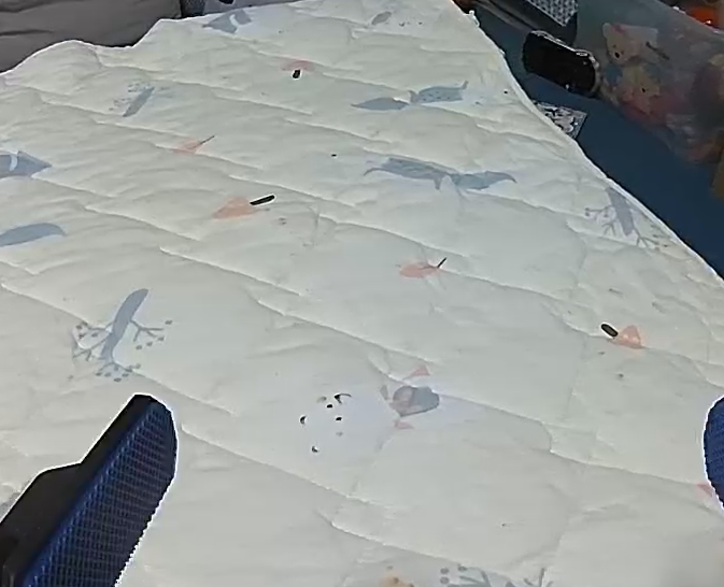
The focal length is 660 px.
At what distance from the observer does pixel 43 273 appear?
344mm

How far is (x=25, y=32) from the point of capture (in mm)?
1329

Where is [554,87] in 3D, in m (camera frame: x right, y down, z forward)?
(0.368, -0.393, 1.190)

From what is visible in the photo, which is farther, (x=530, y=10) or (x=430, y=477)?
(x=530, y=10)

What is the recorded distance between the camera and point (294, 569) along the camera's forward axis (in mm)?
224

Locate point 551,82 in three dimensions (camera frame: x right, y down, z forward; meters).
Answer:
(0.366, -0.409, 1.206)

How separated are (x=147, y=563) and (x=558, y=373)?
193 mm

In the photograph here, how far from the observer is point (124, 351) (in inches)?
11.94

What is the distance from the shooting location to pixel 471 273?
34.3cm

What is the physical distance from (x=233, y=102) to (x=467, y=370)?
0.998 feet

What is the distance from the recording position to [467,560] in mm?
225

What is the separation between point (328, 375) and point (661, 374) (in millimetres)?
152

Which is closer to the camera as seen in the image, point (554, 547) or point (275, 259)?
point (554, 547)

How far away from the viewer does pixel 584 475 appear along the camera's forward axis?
0.819 ft

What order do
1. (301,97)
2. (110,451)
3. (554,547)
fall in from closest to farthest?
(110,451) < (554,547) < (301,97)

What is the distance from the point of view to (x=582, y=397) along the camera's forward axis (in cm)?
27.9

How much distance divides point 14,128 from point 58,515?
484mm

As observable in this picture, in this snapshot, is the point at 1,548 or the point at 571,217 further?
the point at 571,217

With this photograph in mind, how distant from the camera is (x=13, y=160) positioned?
1.421 feet

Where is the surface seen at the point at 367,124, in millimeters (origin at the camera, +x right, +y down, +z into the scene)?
(3, -120, 460)

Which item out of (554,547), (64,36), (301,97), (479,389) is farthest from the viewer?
(64,36)

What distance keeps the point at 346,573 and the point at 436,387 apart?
9.6 centimetres
